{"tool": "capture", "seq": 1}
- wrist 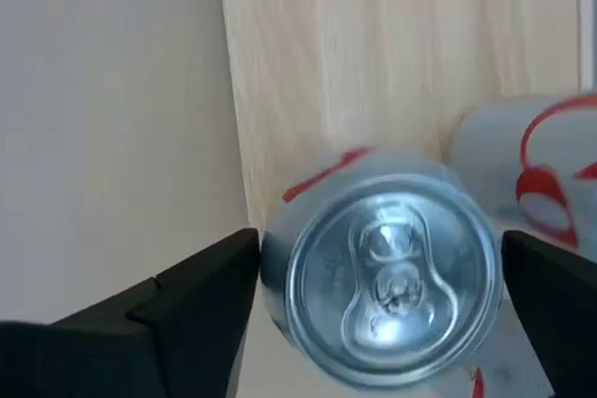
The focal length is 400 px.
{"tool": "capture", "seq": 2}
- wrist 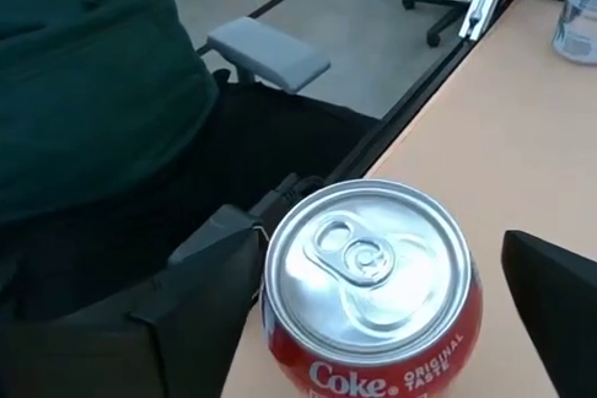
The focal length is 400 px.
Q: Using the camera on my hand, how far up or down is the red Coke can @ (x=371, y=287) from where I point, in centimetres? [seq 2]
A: down by 0.4 cm
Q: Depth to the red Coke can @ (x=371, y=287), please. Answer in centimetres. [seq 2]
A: 9.7 cm
